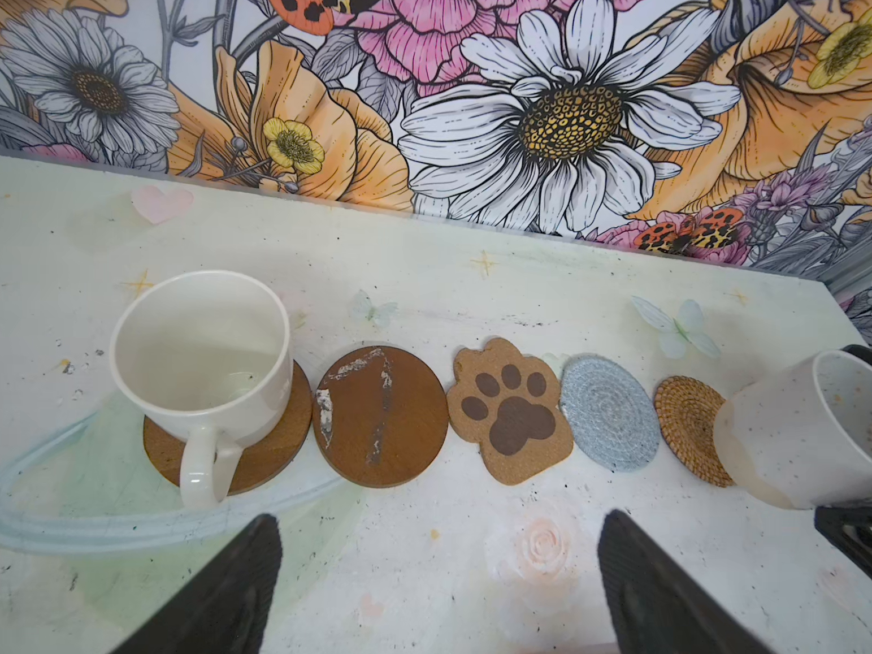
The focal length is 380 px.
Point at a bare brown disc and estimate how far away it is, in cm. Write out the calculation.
Pixel: (688, 401)
Edge pixels: (686, 377), (698, 476)
Size in the image = sqrt((698 - 686)**2 + (476 - 377)**2) = 100 px
True size ~ 10.1 cm
Depth = focal length * true size / size in the image = 380 * 10.1 / 100 = 38.4 cm
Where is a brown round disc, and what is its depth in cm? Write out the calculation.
Pixel: (378, 399)
Edge pixels: (380, 346), (380, 487)
Size in the image = 487 - 346 = 141 px
True size ~ 10.8 cm
Depth = focal length * true size / size in the image = 380 * 10.8 / 141 = 29.1 cm
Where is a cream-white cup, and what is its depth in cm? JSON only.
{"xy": [220, 319], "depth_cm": 24.1}
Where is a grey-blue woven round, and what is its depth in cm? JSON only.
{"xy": [608, 408], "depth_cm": 36.7}
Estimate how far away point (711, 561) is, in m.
0.323
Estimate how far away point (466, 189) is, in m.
0.457
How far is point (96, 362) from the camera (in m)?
0.286
